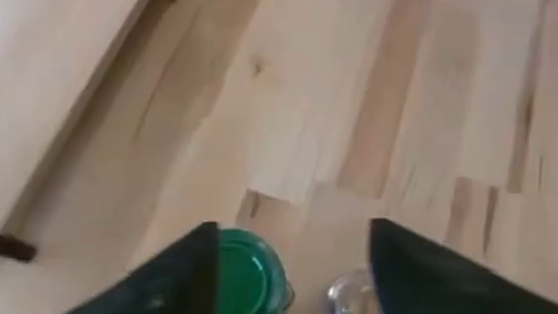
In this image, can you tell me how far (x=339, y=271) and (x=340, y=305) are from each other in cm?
6.3

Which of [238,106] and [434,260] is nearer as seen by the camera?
[434,260]

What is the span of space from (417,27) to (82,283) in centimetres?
30.6

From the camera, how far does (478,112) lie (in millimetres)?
326

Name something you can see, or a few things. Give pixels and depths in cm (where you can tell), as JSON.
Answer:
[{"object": "green-lidded jar", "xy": [247, 290], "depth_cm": 16.8}, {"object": "clear-lidded jar", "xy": [351, 307]}]

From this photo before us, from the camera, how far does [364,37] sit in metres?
0.349

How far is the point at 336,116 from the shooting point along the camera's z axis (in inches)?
12.64

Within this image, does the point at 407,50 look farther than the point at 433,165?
Yes

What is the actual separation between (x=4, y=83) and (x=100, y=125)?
6.6 centimetres

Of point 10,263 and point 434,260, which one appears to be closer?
point 434,260

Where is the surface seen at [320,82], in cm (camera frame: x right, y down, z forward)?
(3.0, -5.6, 33.2)

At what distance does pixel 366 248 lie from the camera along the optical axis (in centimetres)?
28.5

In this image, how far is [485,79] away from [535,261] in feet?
0.440

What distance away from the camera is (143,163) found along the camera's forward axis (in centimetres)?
30.2

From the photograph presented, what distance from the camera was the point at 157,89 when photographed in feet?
1.067

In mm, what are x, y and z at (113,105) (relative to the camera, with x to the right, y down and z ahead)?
(-123, -38, 319)

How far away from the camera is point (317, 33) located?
34.9cm

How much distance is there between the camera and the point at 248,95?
325 millimetres
